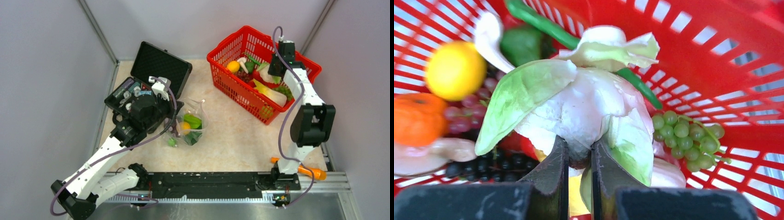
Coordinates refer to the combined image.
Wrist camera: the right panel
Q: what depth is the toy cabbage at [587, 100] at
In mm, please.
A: 132 mm.
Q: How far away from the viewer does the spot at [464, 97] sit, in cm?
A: 28.9 cm.
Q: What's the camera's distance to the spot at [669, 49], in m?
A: 0.192 m.
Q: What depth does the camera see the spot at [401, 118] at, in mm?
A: 251 mm.
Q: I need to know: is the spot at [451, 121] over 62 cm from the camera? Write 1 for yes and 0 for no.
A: 0
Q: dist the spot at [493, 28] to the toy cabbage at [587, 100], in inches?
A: 8.7 in.
